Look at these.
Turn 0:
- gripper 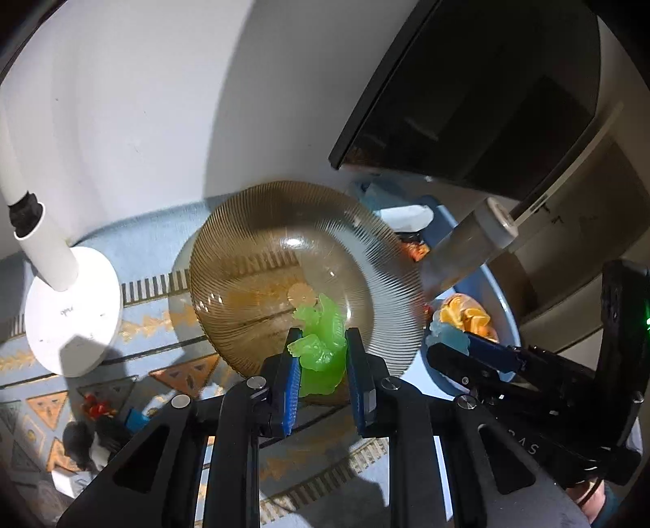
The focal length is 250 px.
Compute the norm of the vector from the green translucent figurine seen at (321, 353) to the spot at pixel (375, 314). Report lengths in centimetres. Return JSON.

{"result_cm": 24.9}

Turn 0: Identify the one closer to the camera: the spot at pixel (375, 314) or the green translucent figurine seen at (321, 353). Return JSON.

{"result": "green translucent figurine seen at (321, 353)"}

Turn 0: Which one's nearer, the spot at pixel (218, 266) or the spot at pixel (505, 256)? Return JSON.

{"result": "spot at pixel (218, 266)"}

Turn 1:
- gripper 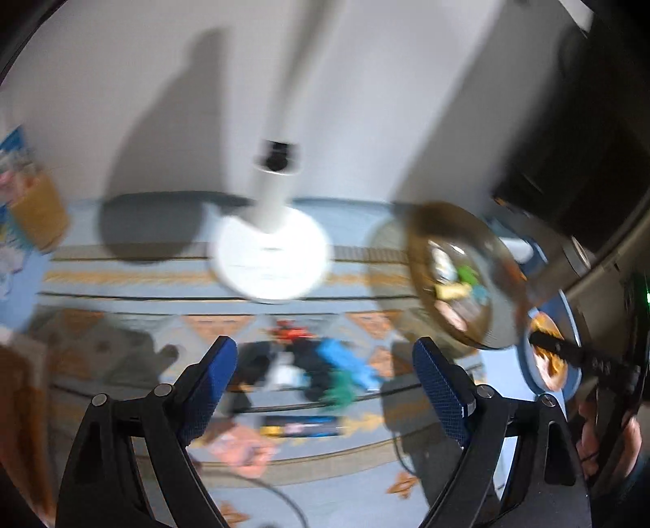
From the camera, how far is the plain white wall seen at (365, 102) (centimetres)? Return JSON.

{"result_cm": 26.2}

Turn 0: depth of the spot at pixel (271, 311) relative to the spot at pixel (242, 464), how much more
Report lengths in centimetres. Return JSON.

{"result_cm": 24.3}

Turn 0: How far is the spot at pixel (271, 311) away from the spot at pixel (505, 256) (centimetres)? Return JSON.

{"result_cm": 332.0}

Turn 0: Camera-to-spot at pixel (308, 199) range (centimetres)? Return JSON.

{"result_cm": 33.3}

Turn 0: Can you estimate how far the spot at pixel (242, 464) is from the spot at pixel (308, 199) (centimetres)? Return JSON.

{"result_cm": 32.2}

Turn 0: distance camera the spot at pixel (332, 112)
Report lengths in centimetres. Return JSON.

{"result_cm": 26.5}

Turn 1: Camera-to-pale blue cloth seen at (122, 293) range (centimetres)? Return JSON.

{"result_cm": 24.3}

